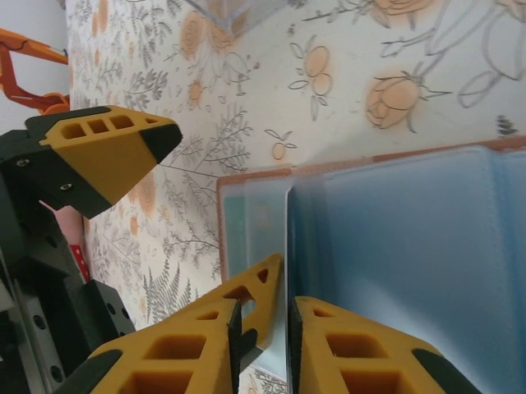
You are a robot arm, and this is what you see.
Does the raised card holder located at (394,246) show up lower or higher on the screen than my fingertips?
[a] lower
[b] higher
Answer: [b] higher
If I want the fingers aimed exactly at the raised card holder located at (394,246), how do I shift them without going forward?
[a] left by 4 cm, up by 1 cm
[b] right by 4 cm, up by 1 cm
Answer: [b] right by 4 cm, up by 1 cm
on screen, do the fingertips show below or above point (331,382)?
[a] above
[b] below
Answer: [a] above
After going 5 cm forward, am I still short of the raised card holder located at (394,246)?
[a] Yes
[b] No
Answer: [b] No
